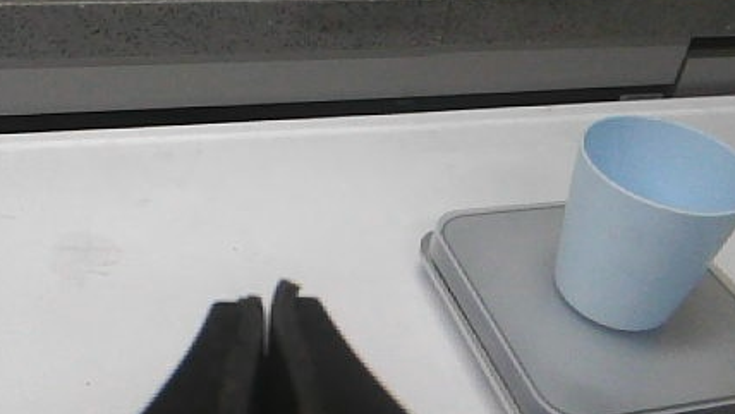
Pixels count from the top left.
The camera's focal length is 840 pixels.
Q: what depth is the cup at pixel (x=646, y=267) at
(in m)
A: The cup at pixel (x=646, y=267) sits about 0.375 m away.
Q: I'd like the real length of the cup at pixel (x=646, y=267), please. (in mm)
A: Best guess, 101 mm.
